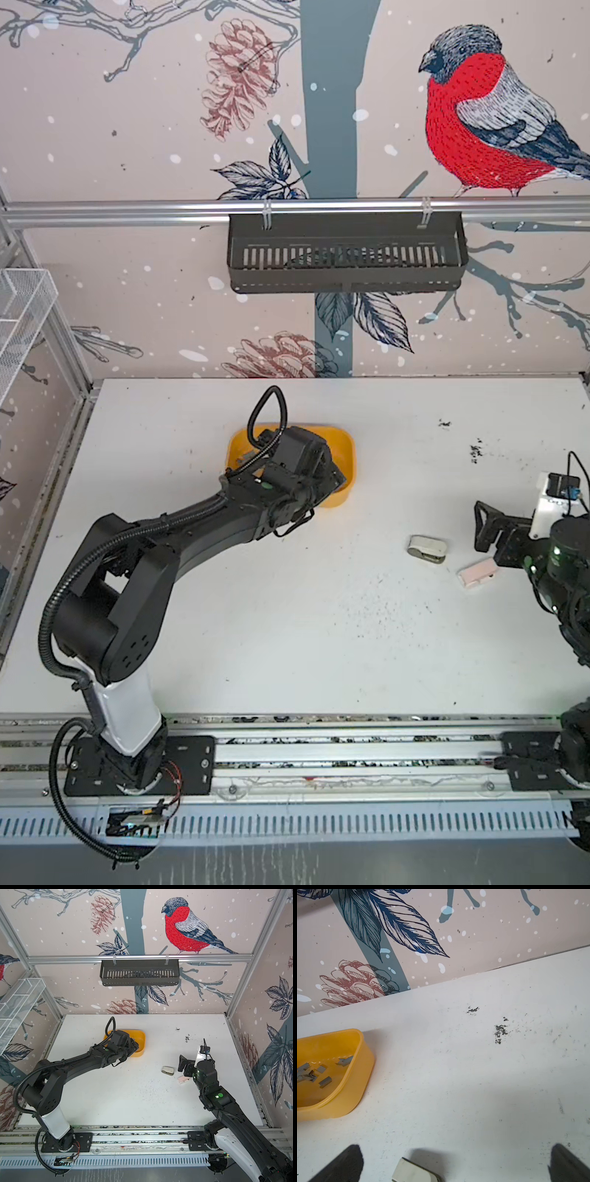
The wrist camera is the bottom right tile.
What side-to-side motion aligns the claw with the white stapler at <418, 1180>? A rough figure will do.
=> 4 cm to the left
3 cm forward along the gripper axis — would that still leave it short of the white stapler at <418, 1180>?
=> Yes
